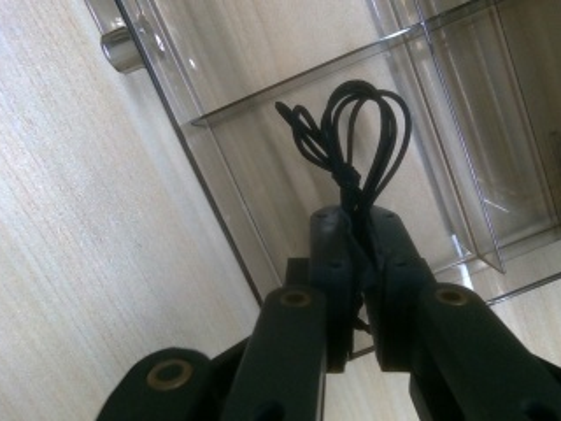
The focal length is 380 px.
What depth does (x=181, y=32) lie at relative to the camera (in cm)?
11.3

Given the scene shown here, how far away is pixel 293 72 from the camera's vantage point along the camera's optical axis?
115 millimetres

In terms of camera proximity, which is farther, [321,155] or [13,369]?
[13,369]

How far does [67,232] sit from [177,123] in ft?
0.161

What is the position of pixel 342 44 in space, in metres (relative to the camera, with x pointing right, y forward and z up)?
(0.019, 0.113, 0.050)

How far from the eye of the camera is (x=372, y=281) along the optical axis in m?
0.084

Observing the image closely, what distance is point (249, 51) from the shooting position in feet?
0.373

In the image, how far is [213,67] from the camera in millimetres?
115

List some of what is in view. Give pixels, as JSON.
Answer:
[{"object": "looped black cord", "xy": [349, 139]}]

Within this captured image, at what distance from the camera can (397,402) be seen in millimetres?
138

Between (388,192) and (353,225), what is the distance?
33 mm

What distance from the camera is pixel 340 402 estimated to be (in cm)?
14.0

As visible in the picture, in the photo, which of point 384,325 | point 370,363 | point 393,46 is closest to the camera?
point 384,325

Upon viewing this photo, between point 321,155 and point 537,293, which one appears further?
point 537,293

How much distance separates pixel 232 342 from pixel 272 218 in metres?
0.046

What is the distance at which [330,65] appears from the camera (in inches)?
4.48

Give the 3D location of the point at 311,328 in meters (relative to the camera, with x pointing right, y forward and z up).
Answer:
(0.005, 0.064, -0.020)

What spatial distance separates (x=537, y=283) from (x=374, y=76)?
0.093 meters
